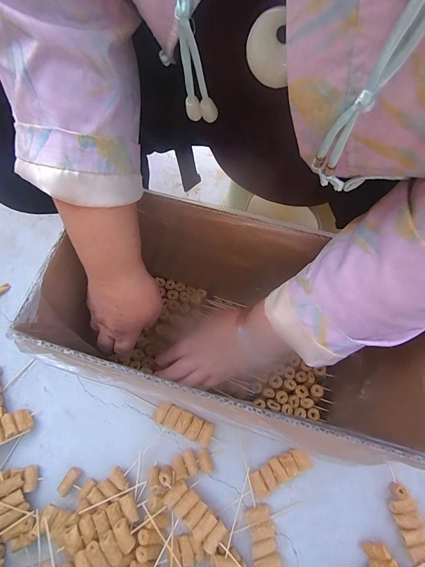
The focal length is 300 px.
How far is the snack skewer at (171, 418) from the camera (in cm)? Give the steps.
Opposite edges: (127, 393), (213, 435)
Real span ≈ 16.9 cm
Span in pixels = √((213 - 127)² + (435 - 393)²) = 96 px
Depth = focal length · real span / span in pixels = 300 · 16.9 / 96 = 52.8 cm
